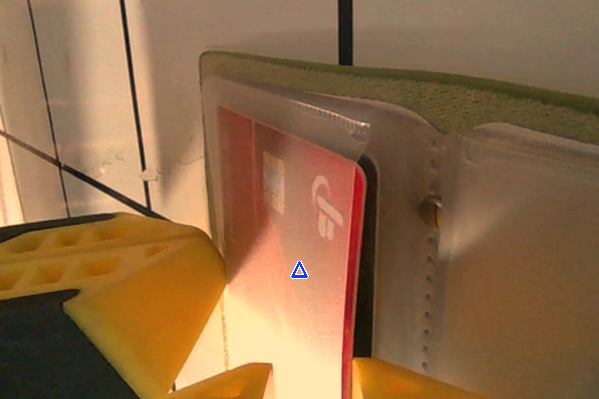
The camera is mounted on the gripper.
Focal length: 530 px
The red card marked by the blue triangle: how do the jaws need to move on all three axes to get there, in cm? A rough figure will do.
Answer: 0 cm to the left, 0 cm up and 4 cm forward from the fingertips.
